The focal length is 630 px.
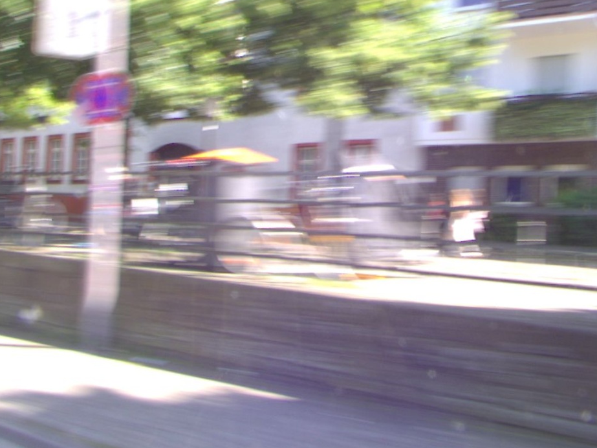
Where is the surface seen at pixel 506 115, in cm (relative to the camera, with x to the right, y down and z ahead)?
(586, -293, 1746)

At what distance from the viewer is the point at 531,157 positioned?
18.1 metres

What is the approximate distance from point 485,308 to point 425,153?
15626 millimetres

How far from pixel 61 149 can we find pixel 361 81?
23.3m

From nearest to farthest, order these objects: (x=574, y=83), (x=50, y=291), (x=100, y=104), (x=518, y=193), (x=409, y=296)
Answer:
(x=409, y=296) → (x=100, y=104) → (x=50, y=291) → (x=574, y=83) → (x=518, y=193)

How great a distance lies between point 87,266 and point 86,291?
0.28 meters

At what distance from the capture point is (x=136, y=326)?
703 centimetres

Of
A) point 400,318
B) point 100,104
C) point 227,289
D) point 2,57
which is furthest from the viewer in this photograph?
point 2,57

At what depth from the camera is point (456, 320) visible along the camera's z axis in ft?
15.1

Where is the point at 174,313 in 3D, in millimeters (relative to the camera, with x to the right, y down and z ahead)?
(-1263, 877, 6661)

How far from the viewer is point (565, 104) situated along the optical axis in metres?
16.6

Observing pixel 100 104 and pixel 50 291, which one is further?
pixel 50 291

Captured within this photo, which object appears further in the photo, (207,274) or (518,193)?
(518,193)

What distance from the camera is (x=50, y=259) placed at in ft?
26.6

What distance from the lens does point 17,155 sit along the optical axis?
34.2 meters

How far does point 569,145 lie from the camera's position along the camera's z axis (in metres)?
17.4

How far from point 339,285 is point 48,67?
23.5 ft

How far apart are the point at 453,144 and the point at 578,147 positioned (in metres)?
3.75

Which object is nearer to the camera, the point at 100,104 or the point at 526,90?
the point at 100,104

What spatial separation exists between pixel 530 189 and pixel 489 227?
160cm

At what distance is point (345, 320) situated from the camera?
5.24m

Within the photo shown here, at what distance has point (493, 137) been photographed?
57.8 feet

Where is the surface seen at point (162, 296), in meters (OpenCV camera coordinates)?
(-1.42, 0.73, 6.79)
